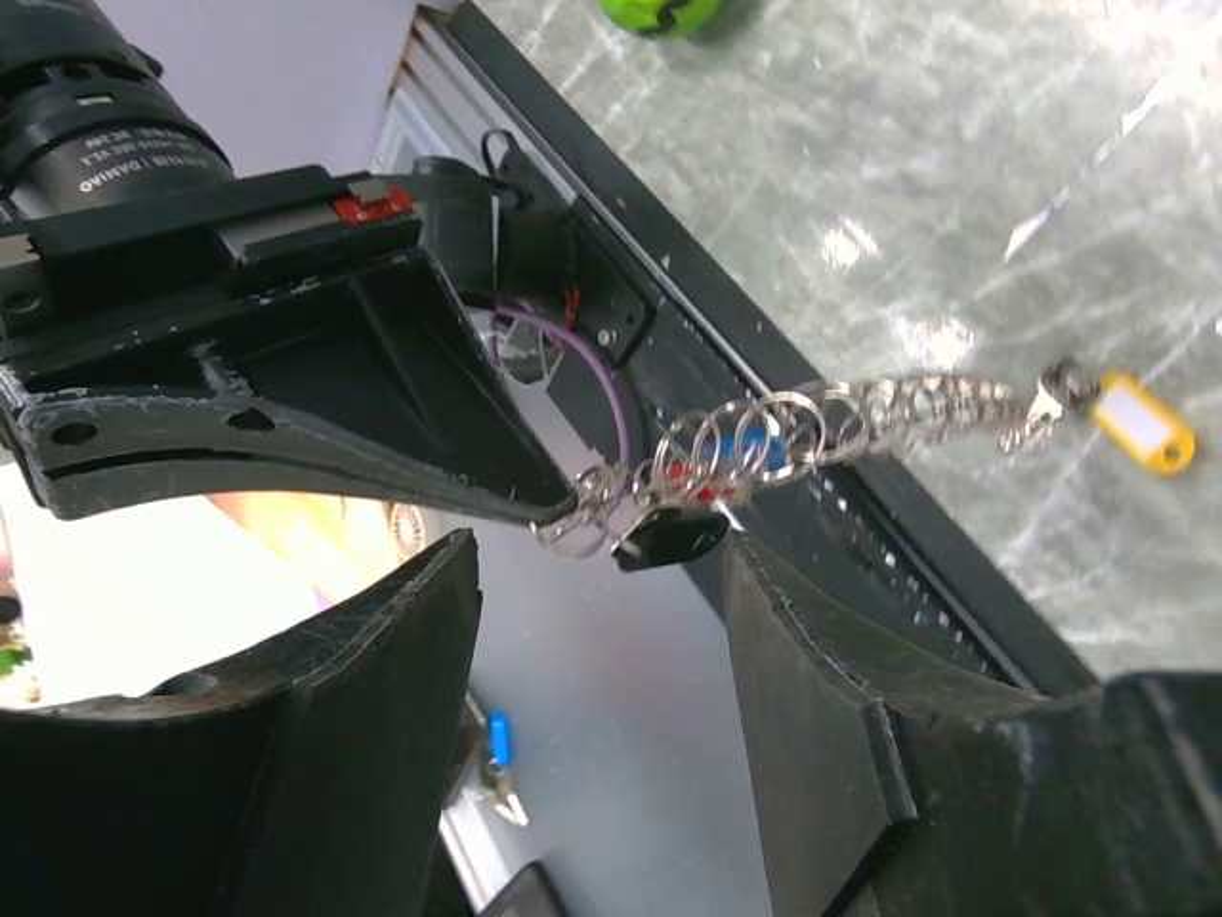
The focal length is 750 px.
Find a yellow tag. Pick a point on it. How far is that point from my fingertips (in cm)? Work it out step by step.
Where the fingertips would meet: pixel (598, 548), depth ≈ 14.9 cm
Yellow tag: pixel (1131, 415), depth ≈ 30.3 cm
Ahead = object depth - fingertip depth = 30.3 - 14.9 = 15.4 cm
Right of the fingertips ≈ 21.2 cm
Down from the fingertips ≈ -3.4 cm
Total distance = √(ahead² + right² + down²) = √(15.4² + 21.2² + (-3.4)²) = 26.4 cm
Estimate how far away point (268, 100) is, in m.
0.644
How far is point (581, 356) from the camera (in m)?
0.540
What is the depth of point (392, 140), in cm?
70.9
